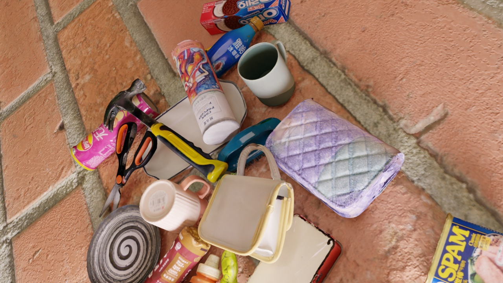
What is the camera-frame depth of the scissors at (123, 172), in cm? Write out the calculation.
Opposite edges: (132, 122), (112, 210)
Actual span across the view: about 19.4 cm
Apparent span = sqrt((132 - 112)^2 + (210 - 122)^2) = 90 px
Focal length: about 360 px
Distance from the camera = focal length * actual span / apparent span = 360 * 19.4 / 90 = 77.6 cm
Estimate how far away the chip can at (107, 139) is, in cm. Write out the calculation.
Opposite edges: (77, 162), (152, 101)
Actual span across the view: about 22.6 cm
Apparent span = sqrt((152 - 77)^2 + (162 - 101)^2) = 97 px
Distance from the camera = focal length * actual span / apparent span = 360 * 22.6 / 97 = 83.9 cm
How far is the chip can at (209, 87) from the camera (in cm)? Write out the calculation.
Opposite edges: (186, 39), (225, 142)
Actual span across the view: about 21.1 cm
Apparent span = sqrt((225 - 186)^2 + (142 - 39)^2) = 110 px
Distance from the camera = focal length * actual span / apparent span = 360 * 21.1 / 110 = 69.1 cm
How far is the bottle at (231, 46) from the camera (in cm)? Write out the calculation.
Opposite edges: (211, 64), (262, 21)
Actual span across the view: about 14.8 cm
Apparent span = sqrt((262 - 211)^2 + (64 - 21)^2) = 67 px
Distance from the camera = focal length * actual span / apparent span = 360 * 14.8 / 67 = 79.5 cm
